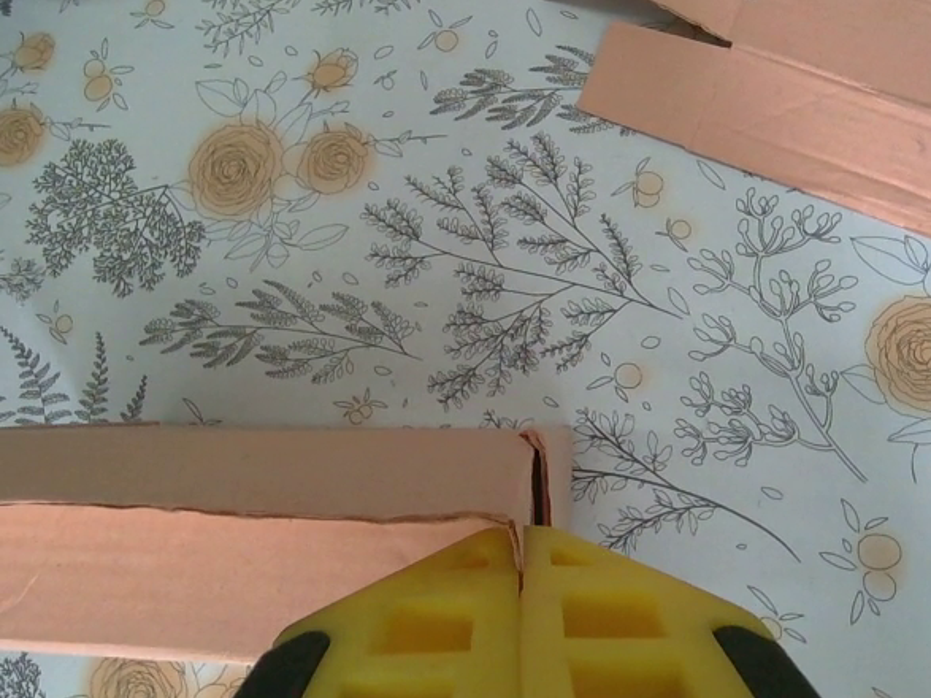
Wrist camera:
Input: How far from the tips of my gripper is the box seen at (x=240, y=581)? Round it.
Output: about 0.05 metres
